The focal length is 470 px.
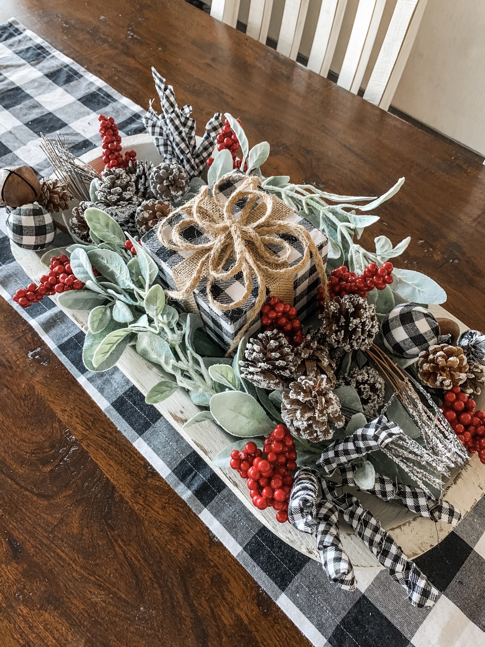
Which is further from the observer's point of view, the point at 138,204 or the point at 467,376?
the point at 138,204

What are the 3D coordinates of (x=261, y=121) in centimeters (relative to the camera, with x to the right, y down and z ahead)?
(3, -32, 76)

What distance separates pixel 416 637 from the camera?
424 millimetres

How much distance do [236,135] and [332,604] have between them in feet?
1.63

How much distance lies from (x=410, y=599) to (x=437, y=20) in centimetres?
149

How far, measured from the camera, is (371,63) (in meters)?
1.56

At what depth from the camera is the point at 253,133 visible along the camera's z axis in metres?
0.74

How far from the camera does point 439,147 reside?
71 cm

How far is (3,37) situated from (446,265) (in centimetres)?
91

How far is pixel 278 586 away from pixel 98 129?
2.35 feet

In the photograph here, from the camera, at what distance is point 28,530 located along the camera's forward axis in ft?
1.49

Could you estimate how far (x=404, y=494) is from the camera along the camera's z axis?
1.18ft

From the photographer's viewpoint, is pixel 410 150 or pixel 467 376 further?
pixel 410 150

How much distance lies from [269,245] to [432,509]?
9.8 inches

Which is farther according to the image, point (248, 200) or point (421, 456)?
point (248, 200)

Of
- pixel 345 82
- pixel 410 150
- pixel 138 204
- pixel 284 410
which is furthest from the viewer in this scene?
pixel 345 82

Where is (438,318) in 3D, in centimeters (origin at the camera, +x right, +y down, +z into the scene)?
(19, 0, 45)

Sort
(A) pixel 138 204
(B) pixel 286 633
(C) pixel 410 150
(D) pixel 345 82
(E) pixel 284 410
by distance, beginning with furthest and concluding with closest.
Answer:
(D) pixel 345 82, (C) pixel 410 150, (A) pixel 138 204, (B) pixel 286 633, (E) pixel 284 410

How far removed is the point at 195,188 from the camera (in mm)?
568

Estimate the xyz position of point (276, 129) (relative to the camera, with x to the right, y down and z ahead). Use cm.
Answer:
(5, -31, 75)

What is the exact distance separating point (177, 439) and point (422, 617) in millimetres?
285

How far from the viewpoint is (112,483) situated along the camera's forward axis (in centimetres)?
48

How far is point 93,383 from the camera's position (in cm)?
55
